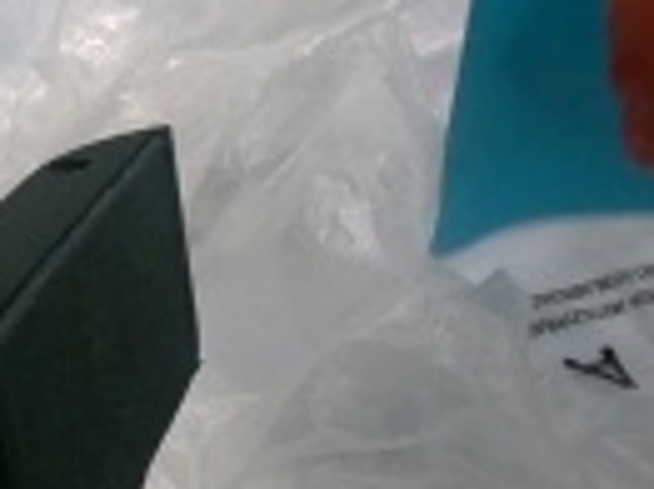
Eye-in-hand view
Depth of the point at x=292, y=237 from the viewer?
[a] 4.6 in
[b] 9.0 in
b
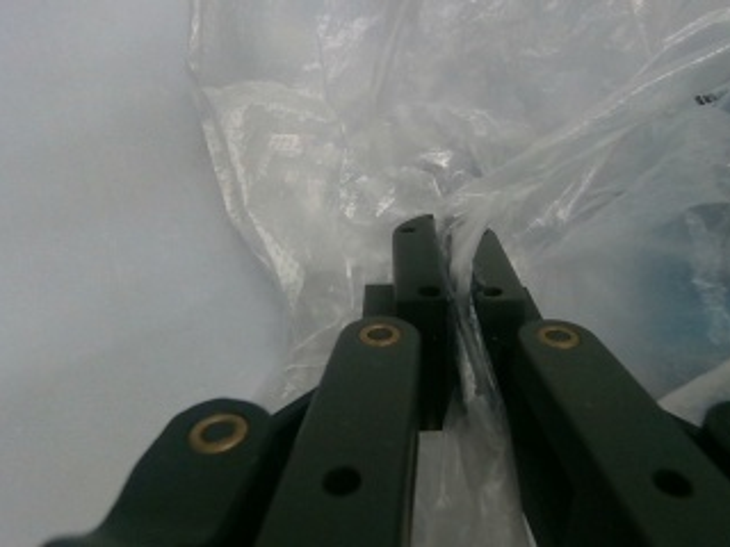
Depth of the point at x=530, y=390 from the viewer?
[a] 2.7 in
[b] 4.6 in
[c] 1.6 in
a
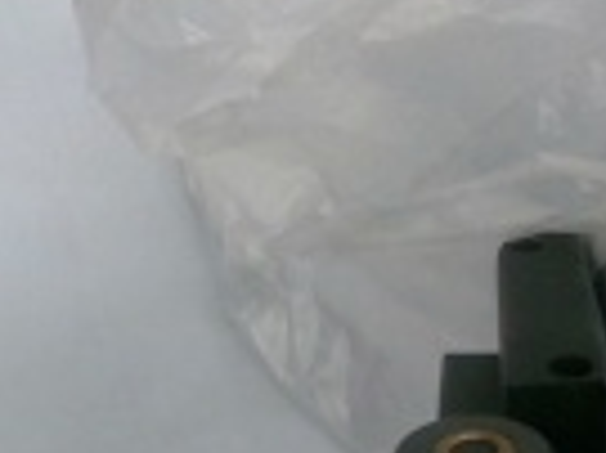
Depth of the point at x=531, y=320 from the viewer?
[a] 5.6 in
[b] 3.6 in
b
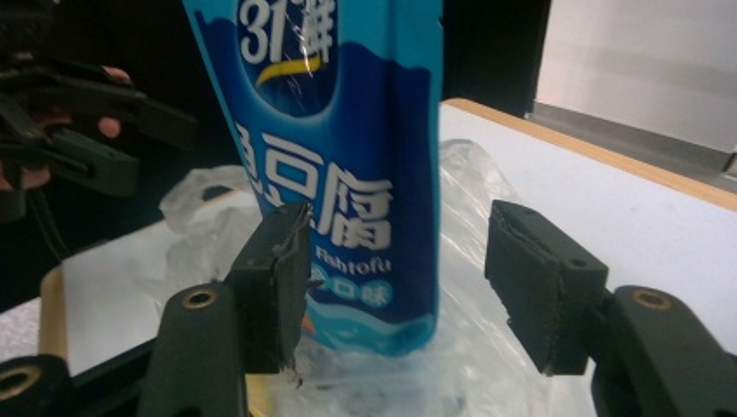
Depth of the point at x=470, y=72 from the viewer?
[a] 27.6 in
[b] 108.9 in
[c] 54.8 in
c
